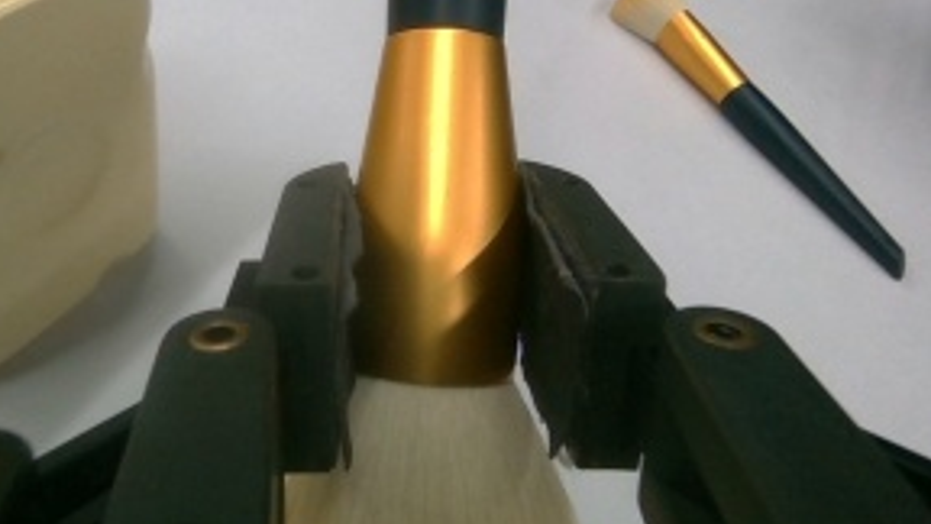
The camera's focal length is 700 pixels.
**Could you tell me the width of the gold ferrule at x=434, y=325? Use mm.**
19 millimetres

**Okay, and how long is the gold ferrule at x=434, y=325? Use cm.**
3.9 centimetres

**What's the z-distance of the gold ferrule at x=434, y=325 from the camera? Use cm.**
7.7 centimetres

